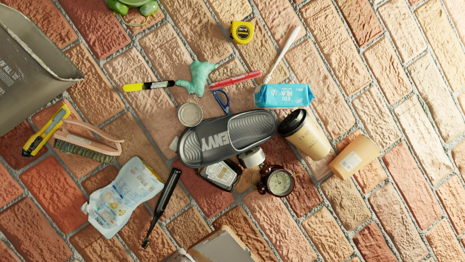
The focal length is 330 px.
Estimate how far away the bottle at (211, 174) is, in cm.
83.3
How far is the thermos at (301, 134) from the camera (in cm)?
86.2
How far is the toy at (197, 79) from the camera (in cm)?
82.0
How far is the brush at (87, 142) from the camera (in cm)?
76.4
